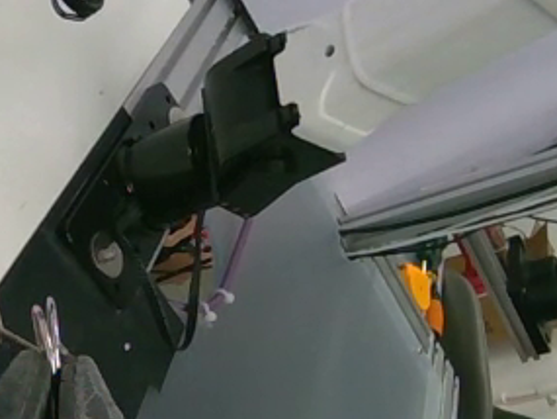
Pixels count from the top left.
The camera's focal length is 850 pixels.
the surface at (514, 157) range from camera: 869mm
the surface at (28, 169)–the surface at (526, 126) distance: 528mm
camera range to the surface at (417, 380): 992mm
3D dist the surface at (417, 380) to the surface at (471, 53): 604mm
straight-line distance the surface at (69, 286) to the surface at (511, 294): 1154mm
